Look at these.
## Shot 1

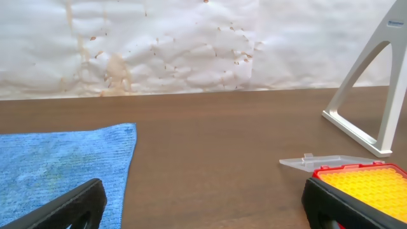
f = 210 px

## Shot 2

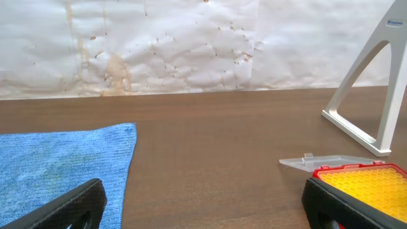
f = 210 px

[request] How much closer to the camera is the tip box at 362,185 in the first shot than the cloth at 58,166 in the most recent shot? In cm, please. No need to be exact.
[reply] 9 centimeters
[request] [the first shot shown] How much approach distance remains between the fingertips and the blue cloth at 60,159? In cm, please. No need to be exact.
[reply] about 19 centimeters
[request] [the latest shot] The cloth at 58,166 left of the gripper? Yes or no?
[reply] yes
